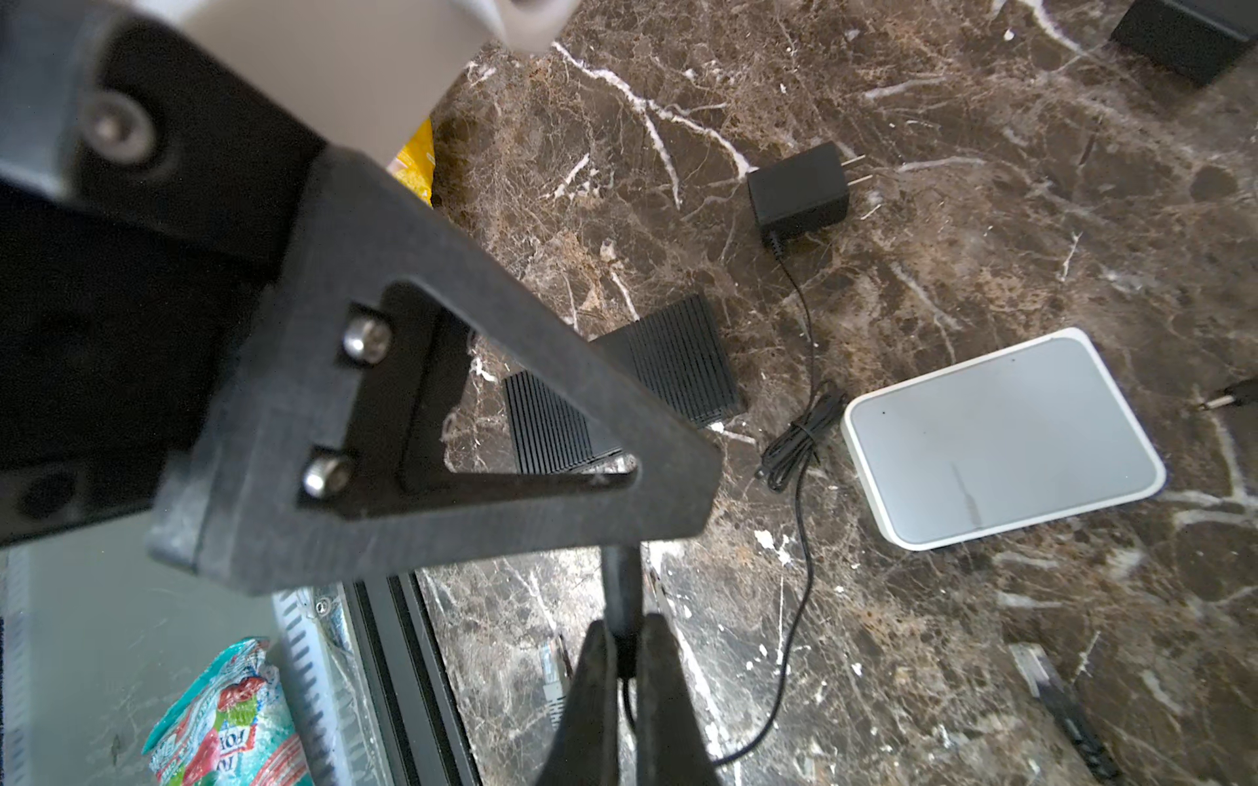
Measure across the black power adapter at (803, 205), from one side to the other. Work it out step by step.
True span ≈ 4.2 cm
Opposite edges: (787, 158), (813, 231)
Span in pixels = √((813 - 787)² + (231 - 158)²) = 77 px
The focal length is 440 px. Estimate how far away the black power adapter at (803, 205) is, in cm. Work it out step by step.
Distance from the camera = focal length · true span / span in pixels = 440 · 4.2 / 77 = 24.0 cm
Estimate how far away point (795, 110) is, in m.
0.28
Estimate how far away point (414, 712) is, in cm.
28.6
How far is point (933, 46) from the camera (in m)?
0.26
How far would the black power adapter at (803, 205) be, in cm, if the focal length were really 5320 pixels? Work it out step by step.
Distance from the camera = focal length · true span / span in pixels = 5320 · 4.2 / 77 = 290.2 cm
